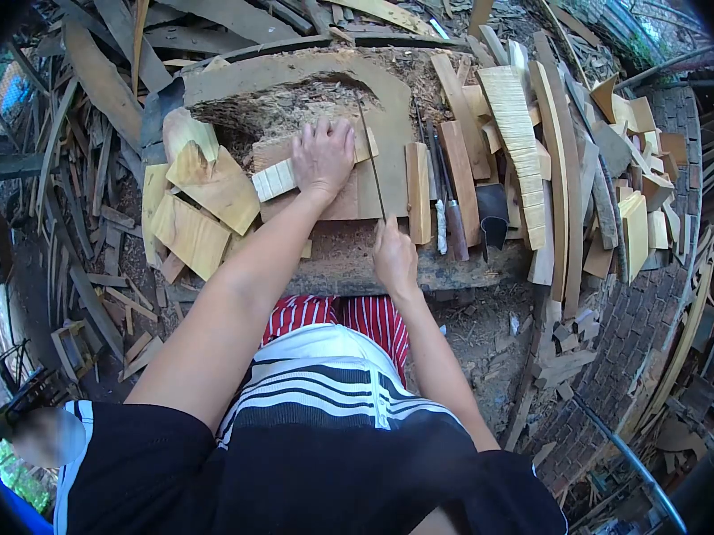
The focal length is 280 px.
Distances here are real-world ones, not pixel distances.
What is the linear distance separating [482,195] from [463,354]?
112.7cm

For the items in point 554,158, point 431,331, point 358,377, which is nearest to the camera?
point 358,377

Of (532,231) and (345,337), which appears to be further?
(532,231)

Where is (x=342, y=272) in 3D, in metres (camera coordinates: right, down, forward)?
(-0.034, 0.012, 0.642)

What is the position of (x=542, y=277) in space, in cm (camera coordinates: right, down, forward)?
(45.7, 2.5, 56.5)

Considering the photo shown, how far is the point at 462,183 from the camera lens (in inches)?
21.79

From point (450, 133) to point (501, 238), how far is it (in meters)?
0.276

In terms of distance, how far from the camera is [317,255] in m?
0.629

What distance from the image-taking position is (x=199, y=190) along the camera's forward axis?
501 millimetres

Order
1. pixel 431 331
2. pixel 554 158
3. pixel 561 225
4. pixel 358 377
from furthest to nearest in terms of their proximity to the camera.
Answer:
pixel 561 225 > pixel 554 158 > pixel 431 331 > pixel 358 377

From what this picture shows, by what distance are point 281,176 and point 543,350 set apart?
1.717 m

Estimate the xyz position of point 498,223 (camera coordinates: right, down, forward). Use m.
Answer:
(0.329, -0.103, 0.573)

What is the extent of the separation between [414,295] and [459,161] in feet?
1.088

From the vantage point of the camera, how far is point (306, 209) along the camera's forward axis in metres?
0.344

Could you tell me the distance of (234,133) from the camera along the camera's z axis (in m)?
0.540

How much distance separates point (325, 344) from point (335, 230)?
309 mm

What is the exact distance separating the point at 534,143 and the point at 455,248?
11.87 inches

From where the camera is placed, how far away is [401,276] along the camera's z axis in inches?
16.09

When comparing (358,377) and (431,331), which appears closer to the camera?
(358,377)

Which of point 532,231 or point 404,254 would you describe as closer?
point 404,254

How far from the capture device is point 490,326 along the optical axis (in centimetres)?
139.3

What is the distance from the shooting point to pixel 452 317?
136.3cm

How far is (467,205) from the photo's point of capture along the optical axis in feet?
1.870
